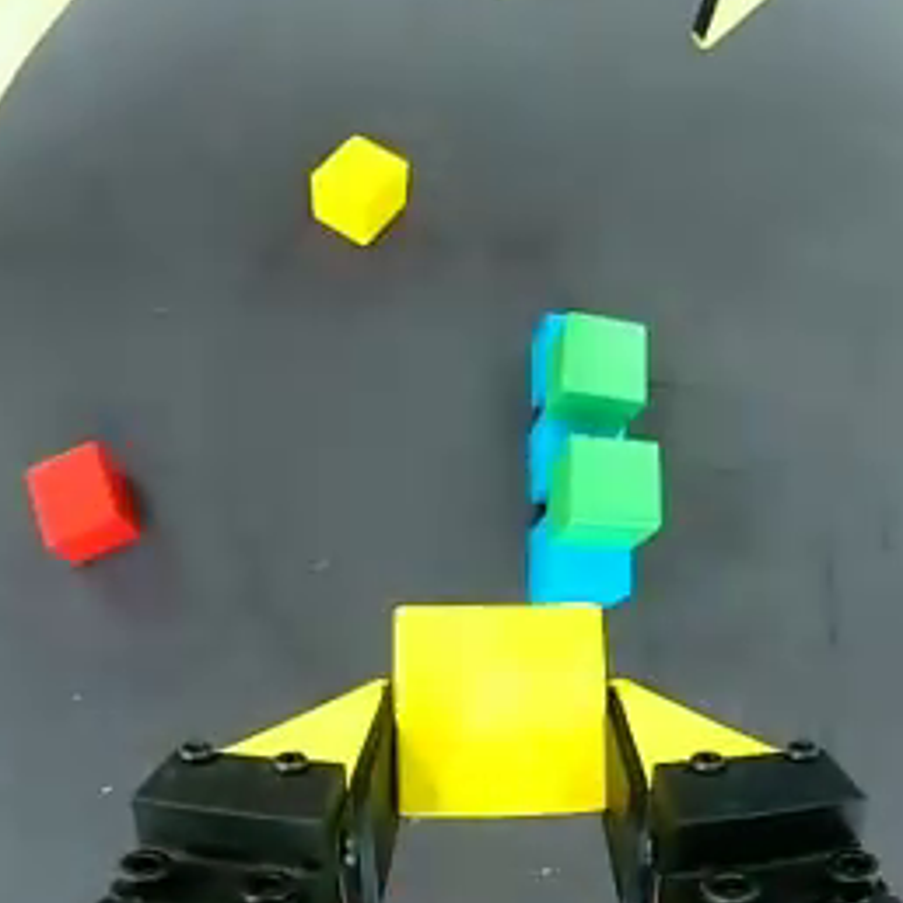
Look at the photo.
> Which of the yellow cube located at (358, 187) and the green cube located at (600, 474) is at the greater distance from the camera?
The yellow cube
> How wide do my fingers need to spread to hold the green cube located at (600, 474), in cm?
Around 3.5 cm
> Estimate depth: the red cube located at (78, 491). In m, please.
Around 0.223 m
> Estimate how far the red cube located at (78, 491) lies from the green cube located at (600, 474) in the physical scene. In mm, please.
Around 179 mm
